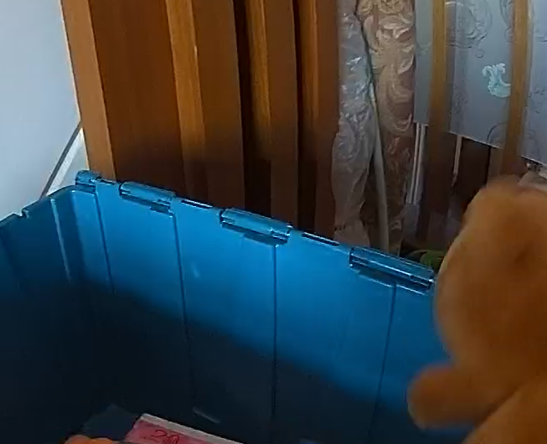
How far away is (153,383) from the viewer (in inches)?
21.69

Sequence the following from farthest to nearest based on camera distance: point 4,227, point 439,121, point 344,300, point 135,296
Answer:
point 439,121 > point 135,296 > point 4,227 > point 344,300

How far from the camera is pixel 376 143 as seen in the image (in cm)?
108.1

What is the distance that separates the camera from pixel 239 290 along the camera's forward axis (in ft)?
1.46

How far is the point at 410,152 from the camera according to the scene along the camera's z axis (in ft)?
3.92

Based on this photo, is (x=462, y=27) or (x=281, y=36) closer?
(x=281, y=36)

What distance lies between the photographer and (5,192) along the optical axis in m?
0.61

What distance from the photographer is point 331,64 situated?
2.899ft

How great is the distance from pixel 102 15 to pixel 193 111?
17.9cm

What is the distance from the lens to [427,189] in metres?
1.44

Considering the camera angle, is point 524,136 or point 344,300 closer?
point 344,300

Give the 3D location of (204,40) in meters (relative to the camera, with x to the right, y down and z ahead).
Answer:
(-0.075, -0.230, 0.625)

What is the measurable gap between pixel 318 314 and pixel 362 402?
84 mm

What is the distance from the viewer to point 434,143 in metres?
1.36

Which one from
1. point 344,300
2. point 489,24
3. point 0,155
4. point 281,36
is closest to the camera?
point 344,300

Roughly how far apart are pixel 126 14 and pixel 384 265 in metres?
0.42

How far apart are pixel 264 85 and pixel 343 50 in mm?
266

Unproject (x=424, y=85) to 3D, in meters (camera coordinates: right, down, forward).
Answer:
(0.408, -0.357, 1.287)

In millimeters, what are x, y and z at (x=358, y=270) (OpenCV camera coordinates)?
(63, 34, 380)

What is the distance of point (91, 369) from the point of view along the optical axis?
563 millimetres

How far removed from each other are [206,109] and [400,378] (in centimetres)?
42.7

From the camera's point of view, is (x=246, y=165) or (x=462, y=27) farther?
(x=462, y=27)

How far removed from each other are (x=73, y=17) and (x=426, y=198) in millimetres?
1139
